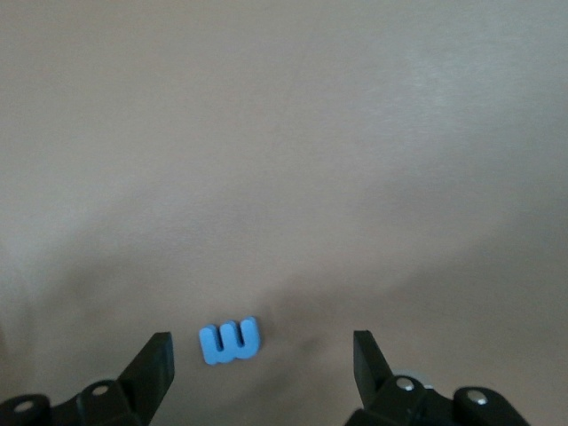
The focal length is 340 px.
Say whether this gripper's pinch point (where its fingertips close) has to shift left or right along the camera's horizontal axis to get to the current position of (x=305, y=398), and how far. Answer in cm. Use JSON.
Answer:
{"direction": "right", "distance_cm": 2.3}

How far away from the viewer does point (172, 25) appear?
9.17 inches

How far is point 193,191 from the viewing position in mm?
230

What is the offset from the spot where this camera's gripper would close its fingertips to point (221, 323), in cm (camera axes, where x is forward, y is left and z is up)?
(6.3, 3.2, -1.2)

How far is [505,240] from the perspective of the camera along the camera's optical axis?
0.211 m

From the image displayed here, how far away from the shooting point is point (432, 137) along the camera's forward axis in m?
0.216

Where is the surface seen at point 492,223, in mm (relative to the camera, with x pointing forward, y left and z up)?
(211, -128, -5)

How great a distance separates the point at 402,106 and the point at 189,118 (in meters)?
0.140

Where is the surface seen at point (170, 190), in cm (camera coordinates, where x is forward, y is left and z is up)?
(23.1, 7.8, 1.6)

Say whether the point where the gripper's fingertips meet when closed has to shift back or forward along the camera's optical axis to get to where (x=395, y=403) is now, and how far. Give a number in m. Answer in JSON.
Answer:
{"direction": "back", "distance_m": 0.066}

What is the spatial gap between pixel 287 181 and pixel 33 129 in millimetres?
185

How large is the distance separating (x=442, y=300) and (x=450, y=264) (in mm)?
23

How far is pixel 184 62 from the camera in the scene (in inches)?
9.13

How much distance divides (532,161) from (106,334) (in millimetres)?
300

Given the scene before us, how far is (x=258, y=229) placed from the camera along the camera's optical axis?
225mm

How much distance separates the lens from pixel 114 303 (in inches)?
9.21

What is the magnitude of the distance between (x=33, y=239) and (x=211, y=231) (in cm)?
13.0

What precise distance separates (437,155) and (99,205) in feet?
0.744

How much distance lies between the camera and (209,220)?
22.8 cm

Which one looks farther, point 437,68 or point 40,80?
point 40,80

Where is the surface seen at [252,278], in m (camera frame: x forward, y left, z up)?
(0.225, 0.022, -0.042)

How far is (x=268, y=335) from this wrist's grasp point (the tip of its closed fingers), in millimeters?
63

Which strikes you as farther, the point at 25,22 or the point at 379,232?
the point at 25,22

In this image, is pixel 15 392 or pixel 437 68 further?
pixel 15 392

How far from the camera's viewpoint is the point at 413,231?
21.6 centimetres
